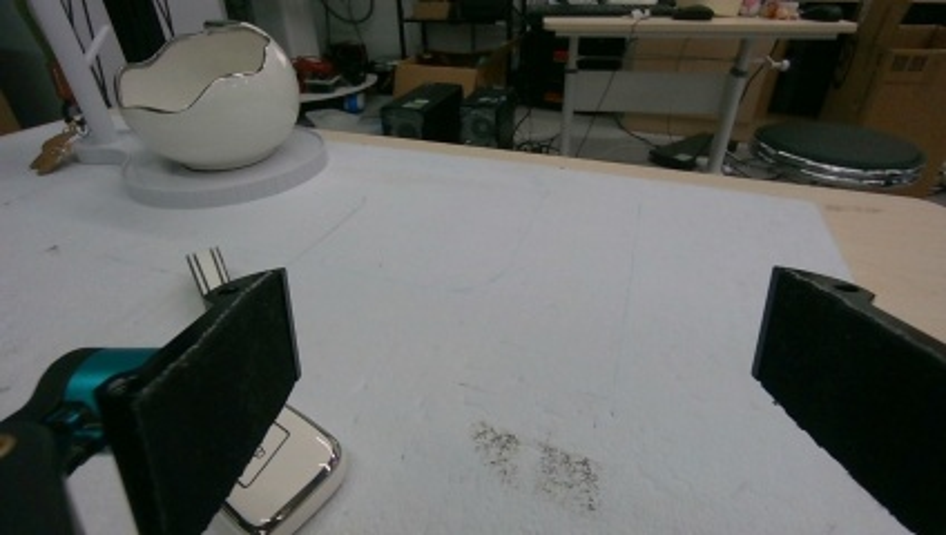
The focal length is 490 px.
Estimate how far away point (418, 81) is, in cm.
257.6
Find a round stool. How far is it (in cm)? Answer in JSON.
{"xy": [826, 152], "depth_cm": 84.1}
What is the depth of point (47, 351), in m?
0.237
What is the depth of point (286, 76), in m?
0.389
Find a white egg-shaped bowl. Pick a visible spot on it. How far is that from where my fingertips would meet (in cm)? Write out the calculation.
Where the fingertips would meet: pixel (511, 294), depth ≈ 11.2 cm
White egg-shaped bowl: pixel (208, 96), depth ≈ 34.5 cm
Forward = object depth - fingertip depth = 34.5 - 11.2 = 23.3 cm
Right of the fingertips ≈ -19.8 cm
Down from the fingertips ≈ -12.8 cm
Distance = sqrt(forward^2 + right^2 + down^2) = sqrt(23.3^2 + (-19.8)^2 + (-12.8)^2) = 33.1 cm
